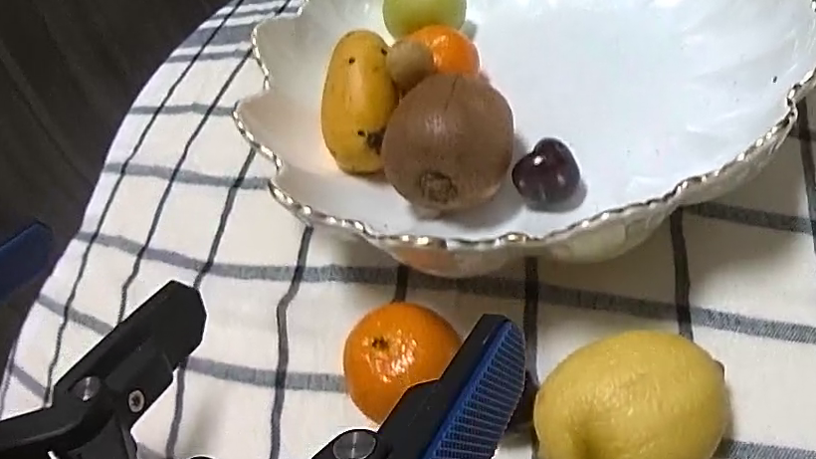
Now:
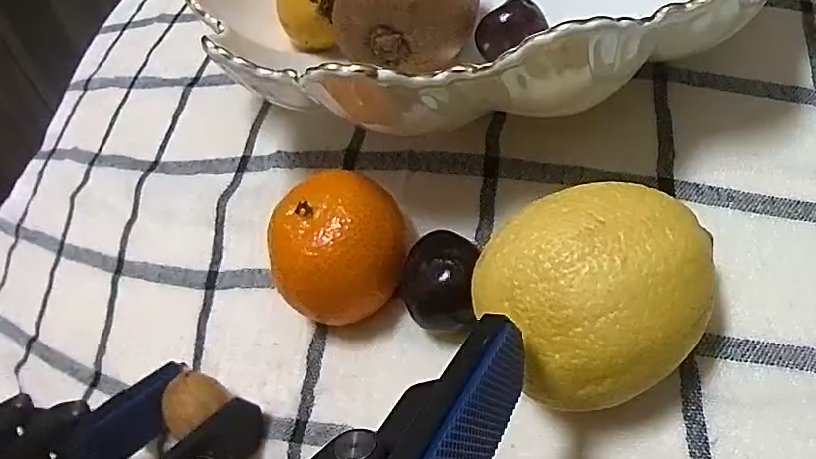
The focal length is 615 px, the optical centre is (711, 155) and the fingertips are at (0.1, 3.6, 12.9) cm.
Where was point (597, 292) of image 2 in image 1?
[639, 428]
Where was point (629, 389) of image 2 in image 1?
out of view
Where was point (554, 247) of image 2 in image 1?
[605, 395]
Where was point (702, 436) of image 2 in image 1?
out of view
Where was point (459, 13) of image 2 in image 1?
[498, 158]
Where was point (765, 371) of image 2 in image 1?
out of view
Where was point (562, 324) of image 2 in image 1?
[613, 451]
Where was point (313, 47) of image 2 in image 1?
[361, 171]
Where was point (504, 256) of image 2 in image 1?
[564, 400]
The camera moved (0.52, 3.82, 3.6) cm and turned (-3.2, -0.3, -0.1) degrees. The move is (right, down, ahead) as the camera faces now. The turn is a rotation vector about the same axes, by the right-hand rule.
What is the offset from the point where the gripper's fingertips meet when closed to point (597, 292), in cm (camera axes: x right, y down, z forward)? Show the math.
Match in image 1: (639, 428)
Lens distortion: too large to triangulate
Depth: about 12.7 cm
Right of the camera = (x - centre x) * depth / focal length = (597 - 711) * 12.7 / 615 = -2.4 cm
Down from the camera = (y - centre y) * depth / focal length = (292 - 155) * 12.7 / 615 = 2.8 cm
From the fingertips = (right, down, depth) - fingertips = (-2.4, 2.8, 12.7) - (0.1, 3.6, 12.9) = (-2.5, -0.8, -0.2) cm
Is that point where the fingertips would close? maybe
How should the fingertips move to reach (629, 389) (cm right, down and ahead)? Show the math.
Match in image 1: out of view, so can't triangulate
Depth: about 13.5 cm
Right of the camera: about -1.9 cm
Down from the camera: about 5.5 cm
From the fingertips = (right, down, depth) - fingertips = (-1.9, 5.5, 13.5) - (0.1, 3.6, 12.9) = (-2.0, 1.9, 0.6) cm
Is that point where the fingertips would close? no
